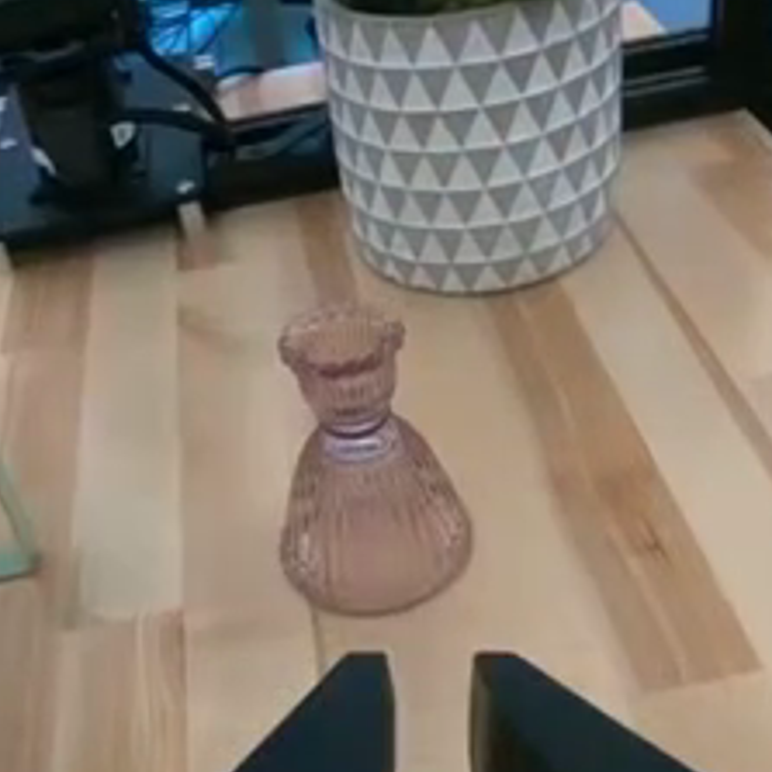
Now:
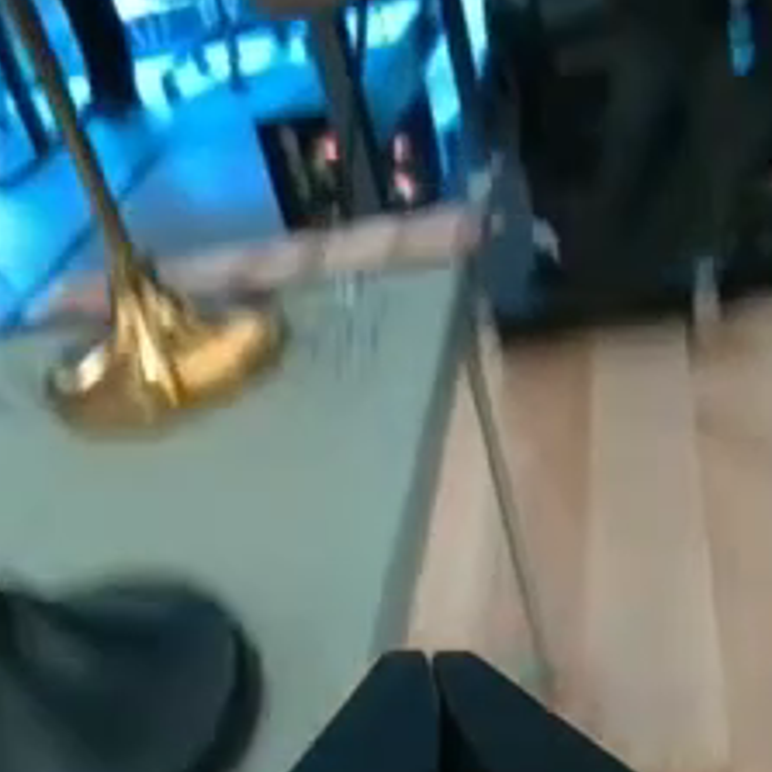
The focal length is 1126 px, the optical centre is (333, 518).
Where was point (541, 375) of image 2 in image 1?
[48, 287]
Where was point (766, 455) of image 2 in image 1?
[233, 347]
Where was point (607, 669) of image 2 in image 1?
[88, 546]
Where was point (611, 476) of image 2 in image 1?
[102, 377]
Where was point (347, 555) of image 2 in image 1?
out of view
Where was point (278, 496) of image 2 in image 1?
out of view
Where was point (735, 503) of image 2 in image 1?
[204, 392]
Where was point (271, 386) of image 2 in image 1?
out of view
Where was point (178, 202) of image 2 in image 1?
out of view
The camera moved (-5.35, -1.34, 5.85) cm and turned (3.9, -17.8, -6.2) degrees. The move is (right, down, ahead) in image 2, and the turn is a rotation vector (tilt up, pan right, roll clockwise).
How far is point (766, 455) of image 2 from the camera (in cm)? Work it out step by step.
Match in image 1: (233, 347)
Lens distortion: small
Corrected for the turn = (233, 347) rotated by (-3.9, 17.8, 6.2) degrees = (602, 431)
Disparity in x = 602 - 766 = -164 px
Pixels from centre = 602 - 333 = 269 px
Depth = (focal length * move right - pixels from centre * move ahead) / disparity = (1126 * (-5.35) - 269 * 5.85) / (-164) = (-6024.1 - 1573.65) / (-164) = -7597.75 / (-164) = 46.3 cm
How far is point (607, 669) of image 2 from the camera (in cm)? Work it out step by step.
Match in image 1: (88, 546)
Lens distortion: small
Corrected for the turn = (88, 546) rotated by (-3.9, 17.8, 6.2) degrees = (435, 615)
Disparity in x = 435 - 607 = -172 px
Pixels from centre = 435 - 333 = 102 px
Depth = (focal length * move right - pixels from centre * move ahead) / disparity = (1126 * (-5.35) - 102 * 5.85) / (-172) = (-6024.1 - 596.7) / (-172) = -6620.8 / (-172) = 38.5 cm
